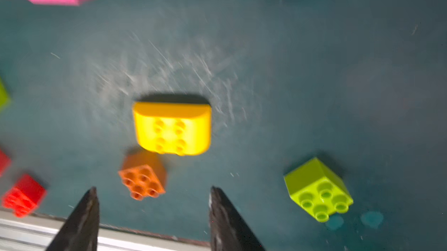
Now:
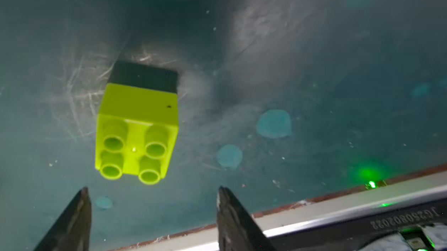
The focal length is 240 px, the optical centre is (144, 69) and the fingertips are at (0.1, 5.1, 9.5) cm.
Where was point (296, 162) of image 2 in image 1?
[366, 243]
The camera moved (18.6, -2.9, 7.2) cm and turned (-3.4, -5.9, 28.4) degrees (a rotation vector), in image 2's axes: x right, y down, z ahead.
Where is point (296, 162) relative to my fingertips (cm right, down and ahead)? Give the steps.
Same point in image 1: (366, 243)
Lens distortion: small
With the camera's turn undone = (366, 243) rotated by (3.4, 5.9, -28.4) degrees = (470, 100)
Shift in x = 470 - 296 = 174 px
Pixels from centre = 470 - 144 = 326 px
Depth = (focal length * move right - pixels from centre * move ahead) / shift = (240 * 18.6 - 326 * 7.2) / 174 = (4464 - 2347.2) / 174 = 2116.8 / 174 = 12.2 cm
Right of the camera: about 7.8 cm
Down from the camera: about 4.4 cm
Offset = (right, down, depth) - fingertips = (7.8, 4.4, 12.2) - (0.1, 5.1, 9.5) = (7.7, -0.7, 2.7) cm
Between the fingers? no
